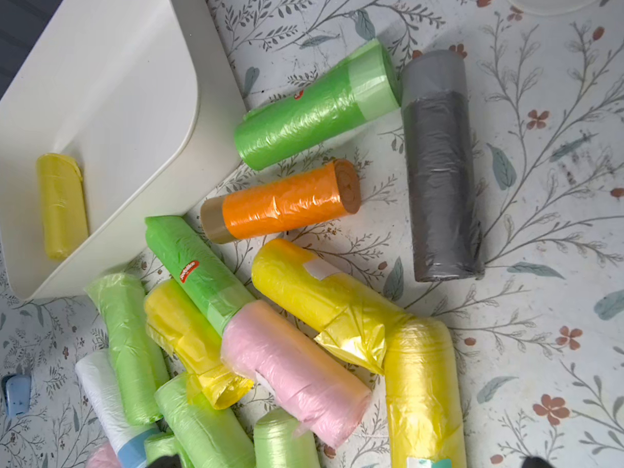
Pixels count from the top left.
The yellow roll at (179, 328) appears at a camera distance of 32.7 cm.
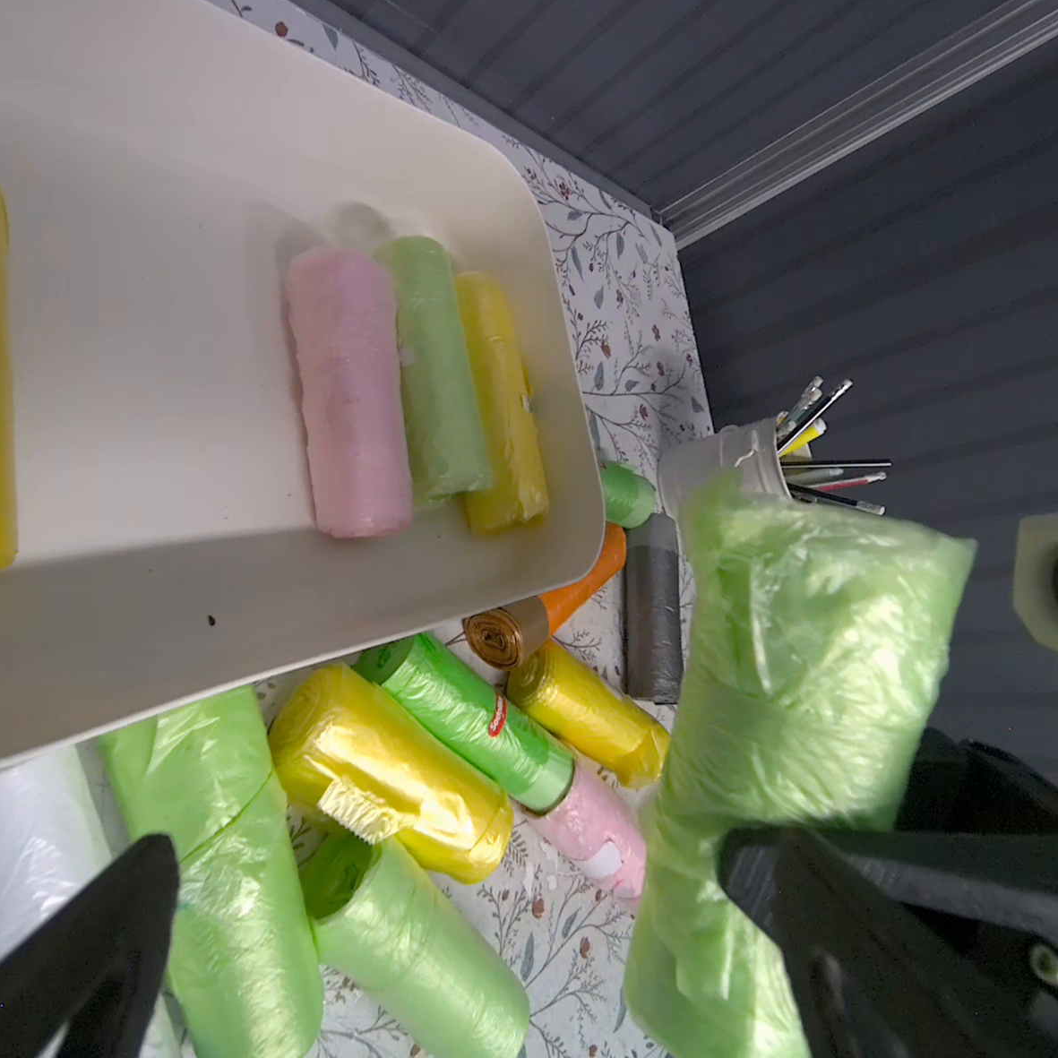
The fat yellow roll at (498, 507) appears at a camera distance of 37.0 cm.
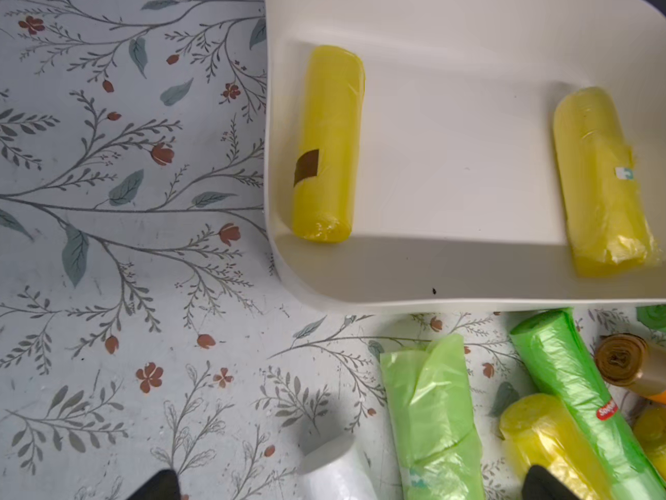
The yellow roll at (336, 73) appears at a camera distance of 24.9 cm.
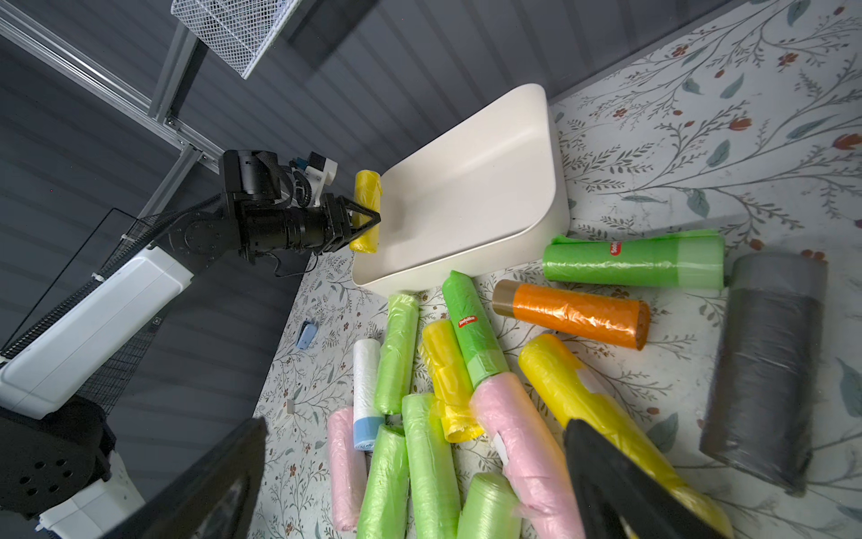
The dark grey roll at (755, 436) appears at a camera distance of 19.3 cm.
